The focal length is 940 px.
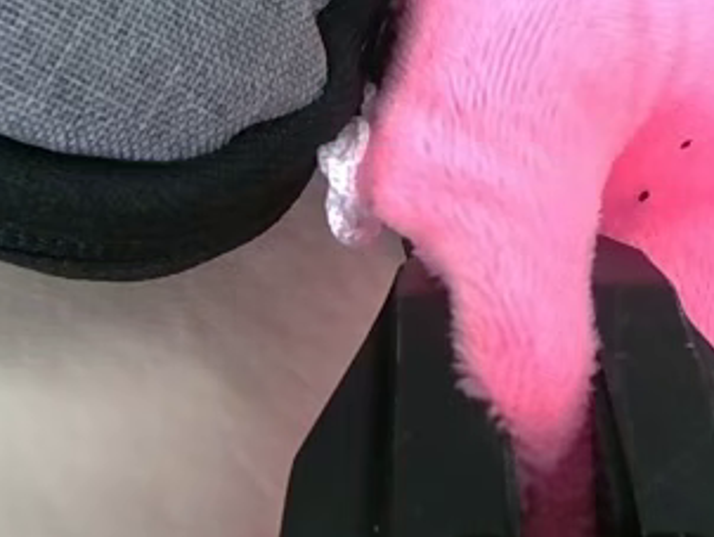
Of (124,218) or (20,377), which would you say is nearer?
(124,218)

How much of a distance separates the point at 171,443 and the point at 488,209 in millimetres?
58

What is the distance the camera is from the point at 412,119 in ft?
0.261

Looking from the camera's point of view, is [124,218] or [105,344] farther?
[105,344]

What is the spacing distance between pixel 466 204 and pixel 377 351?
1.3cm

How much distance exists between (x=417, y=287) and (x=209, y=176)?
0.88 inches

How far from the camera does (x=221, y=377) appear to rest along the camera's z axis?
116 mm

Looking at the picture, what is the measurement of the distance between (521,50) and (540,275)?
0.077 ft

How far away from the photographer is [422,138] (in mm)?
78

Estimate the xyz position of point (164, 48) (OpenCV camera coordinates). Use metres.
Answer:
(-0.015, -0.018, 0.075)

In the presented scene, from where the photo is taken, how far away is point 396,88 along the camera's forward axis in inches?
3.33

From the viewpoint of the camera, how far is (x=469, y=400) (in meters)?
0.064

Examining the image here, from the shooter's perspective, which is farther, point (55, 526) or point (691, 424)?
point (55, 526)

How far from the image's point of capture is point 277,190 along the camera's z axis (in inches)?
3.50

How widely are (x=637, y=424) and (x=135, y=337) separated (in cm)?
6.8

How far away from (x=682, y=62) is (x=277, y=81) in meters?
0.040

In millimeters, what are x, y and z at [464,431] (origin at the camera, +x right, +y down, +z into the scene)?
(7, 11, 62)

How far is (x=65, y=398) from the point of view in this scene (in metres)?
0.112

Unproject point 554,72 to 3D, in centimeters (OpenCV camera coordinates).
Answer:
(1.8, -1.8, 8.1)

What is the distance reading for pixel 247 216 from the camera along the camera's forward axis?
8.8cm

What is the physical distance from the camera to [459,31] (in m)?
0.082
